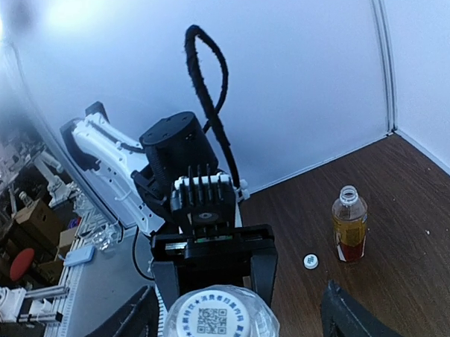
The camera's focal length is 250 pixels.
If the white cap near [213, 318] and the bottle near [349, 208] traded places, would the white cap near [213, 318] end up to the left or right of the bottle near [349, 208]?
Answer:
Right
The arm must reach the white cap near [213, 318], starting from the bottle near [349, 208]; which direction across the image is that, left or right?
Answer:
Left
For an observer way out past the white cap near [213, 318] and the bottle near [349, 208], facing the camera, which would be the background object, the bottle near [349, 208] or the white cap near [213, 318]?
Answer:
The white cap
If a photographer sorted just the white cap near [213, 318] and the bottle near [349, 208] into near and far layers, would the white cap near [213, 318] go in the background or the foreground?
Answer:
The foreground
